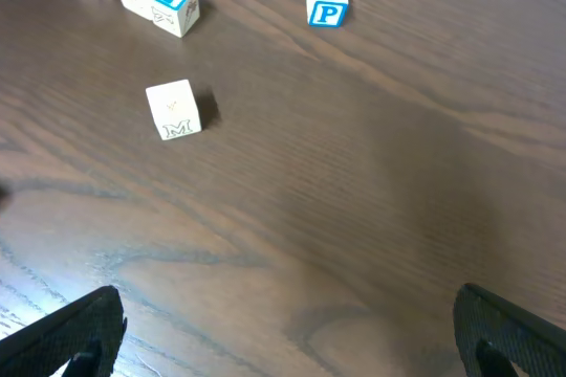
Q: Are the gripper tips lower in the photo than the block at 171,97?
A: Yes
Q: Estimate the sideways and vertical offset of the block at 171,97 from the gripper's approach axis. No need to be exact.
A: Left by 8 cm, up by 3 cm
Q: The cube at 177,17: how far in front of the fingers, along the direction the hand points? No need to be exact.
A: 22 cm
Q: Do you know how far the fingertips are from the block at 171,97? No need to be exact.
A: 19 cm
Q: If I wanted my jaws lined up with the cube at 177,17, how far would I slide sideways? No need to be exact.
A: Left by 8 cm
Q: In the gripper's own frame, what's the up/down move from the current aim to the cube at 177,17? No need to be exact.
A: Up by 8 cm
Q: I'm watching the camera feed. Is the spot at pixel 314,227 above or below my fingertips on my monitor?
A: Above
